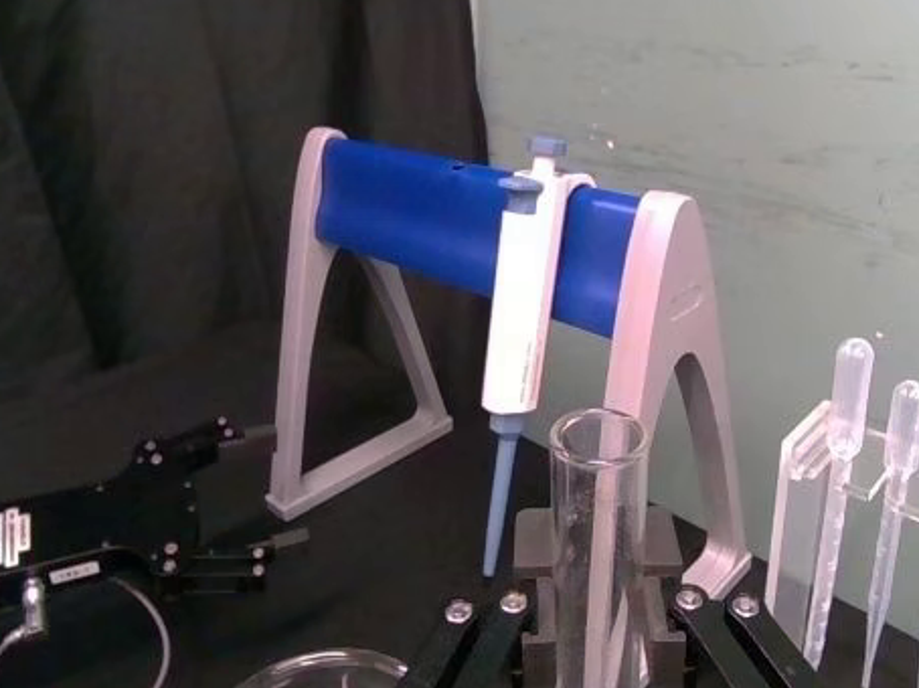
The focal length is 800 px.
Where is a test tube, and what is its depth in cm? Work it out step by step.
Position in the image: (598, 446)
Edges: (555, 552), (642, 552)
Span in the image = 642 - 555 = 87 px
Actual span: about 1.5 cm
Depth = focal length * actual span / span in the image = 800 * 1.5 / 87 = 13.8 cm
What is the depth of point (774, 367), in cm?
83.0
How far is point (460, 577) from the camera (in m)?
0.53
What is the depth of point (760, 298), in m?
0.82
